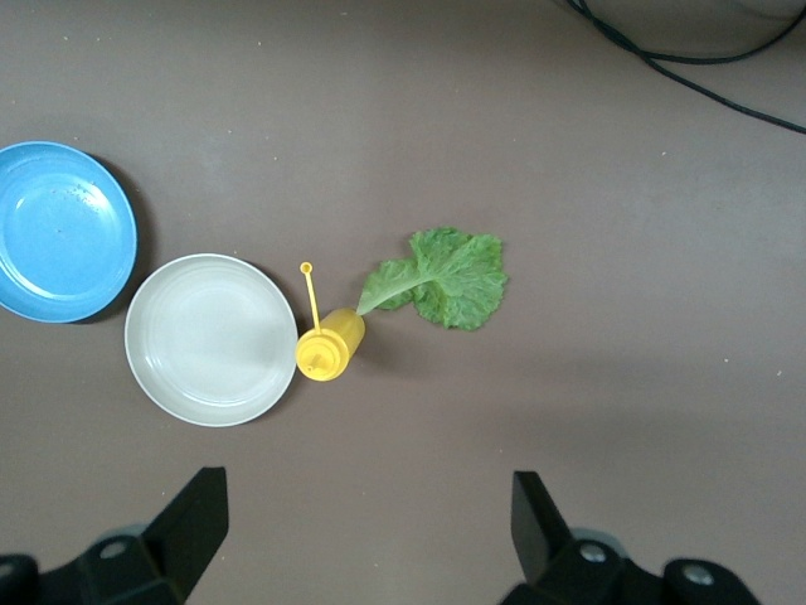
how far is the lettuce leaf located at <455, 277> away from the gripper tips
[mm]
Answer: I estimate 392 mm.
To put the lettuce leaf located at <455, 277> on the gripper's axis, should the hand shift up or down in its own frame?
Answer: Move up.
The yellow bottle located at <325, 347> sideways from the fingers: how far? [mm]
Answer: That's 56 mm to the left.
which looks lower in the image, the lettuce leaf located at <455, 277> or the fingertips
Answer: The fingertips are lower in the image.
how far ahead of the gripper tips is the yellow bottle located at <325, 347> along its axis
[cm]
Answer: Around 25.7 cm to go.
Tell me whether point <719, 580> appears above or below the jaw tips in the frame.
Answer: In the frame, point <719, 580> is below the jaw tips.
